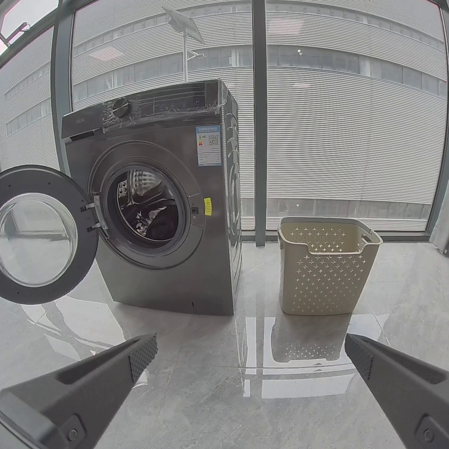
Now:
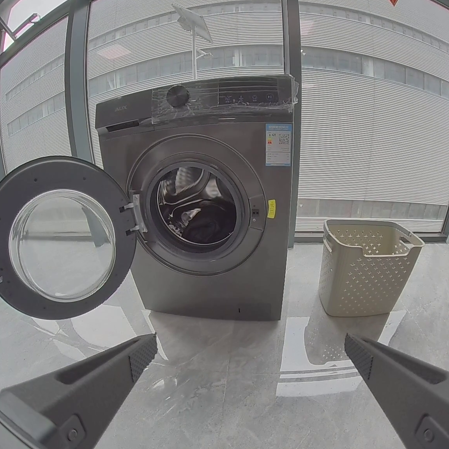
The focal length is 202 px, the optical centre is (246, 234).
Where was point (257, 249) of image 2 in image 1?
[200, 245]
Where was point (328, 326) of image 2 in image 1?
[283, 324]
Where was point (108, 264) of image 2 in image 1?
[69, 257]
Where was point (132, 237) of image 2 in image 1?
[93, 234]
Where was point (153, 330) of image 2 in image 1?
[116, 320]
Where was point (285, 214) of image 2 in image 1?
[221, 212]
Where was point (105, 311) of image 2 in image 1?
[80, 302]
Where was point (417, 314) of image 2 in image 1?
[383, 315]
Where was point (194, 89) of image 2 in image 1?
[135, 100]
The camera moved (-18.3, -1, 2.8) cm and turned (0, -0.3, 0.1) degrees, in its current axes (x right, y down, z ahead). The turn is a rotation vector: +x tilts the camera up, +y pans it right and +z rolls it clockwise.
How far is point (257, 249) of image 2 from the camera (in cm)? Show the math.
Same point in image 1: (200, 245)
Lens distortion: small
With the camera's turn undone = (200, 245) rotated by (0, 0.3, -0.1) degrees = (201, 245)
Disparity in x = 201 - 257 = -56 px
Pixels from centre = 201 - 246 = -45 px
Depth = (focal length * move right - pixels from centre * move ahead) / disparity = (202 * (-18.3) - (-45) * 2.8) / (-56) = (-3696.6 - (-126)) / (-56) = -3570.6 / (-56) = 63.8 cm
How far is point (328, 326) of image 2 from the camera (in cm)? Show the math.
Same point in image 1: (283, 324)
Lens distortion: too large to triangulate
Depth ≈ 73.6 cm
